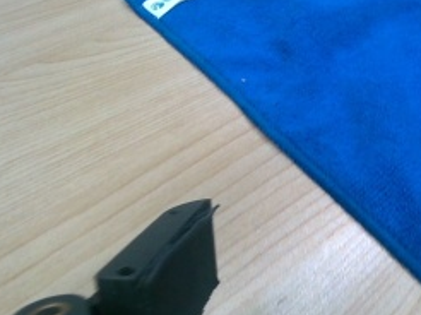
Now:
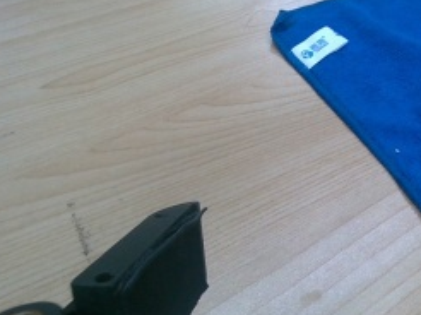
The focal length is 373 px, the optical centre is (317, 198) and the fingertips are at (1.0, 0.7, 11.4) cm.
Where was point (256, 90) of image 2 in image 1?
[98, 44]
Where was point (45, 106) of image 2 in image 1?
out of view
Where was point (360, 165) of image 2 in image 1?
[201, 98]
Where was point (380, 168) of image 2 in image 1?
[224, 99]
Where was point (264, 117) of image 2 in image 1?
[102, 67]
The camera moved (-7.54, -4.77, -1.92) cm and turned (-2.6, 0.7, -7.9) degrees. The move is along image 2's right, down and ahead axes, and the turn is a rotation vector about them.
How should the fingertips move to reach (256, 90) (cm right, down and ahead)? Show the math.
Match in image 1: (98, 44)
Lens distortion: small
Corrected for the turn = (98, 44) rotated by (2.6, -0.7, 7.9) degrees = (112, -7)
Shift in x = 112 - 256 = -144 px
Pixels from centre = 112 - 317 = -205 px
Depth = (focal length * move right - pixels from centre * move ahead) / shift = (373 * (-7.54) - (-205) * (-1.92)) / (-144) = (-2812.42 - 393.6) / (-144) = -3206.02 / (-144) = 22.3 cm
Right of the camera = (x - centre x) * depth / focal length = (256 - 317) * 22.3 / 373 = -3.6 cm
Down from the camera = (y - centre y) * depth / focal length = (90 - 198) * 22.3 / 373 = -6.5 cm
Offset = (right, down, depth) - fingertips = (-3.6, -6.5, 22.3) - (1.0, 0.7, 11.4) = (-4.6, -7.2, 10.9) cm
Between the fingers? no
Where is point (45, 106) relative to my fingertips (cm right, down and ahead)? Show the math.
Match in image 1: out of view, so can't triangulate
Estimated depth ≈ 19.8 cm
Right of the camera ≈ -14.6 cm
Down from the camera ≈ -4.9 cm
Offset = (right, down, depth) - fingertips = (-14.6, -4.9, 19.8) - (1.0, 0.7, 11.4) = (-15.6, -5.6, 8.4) cm
Between the fingers? no
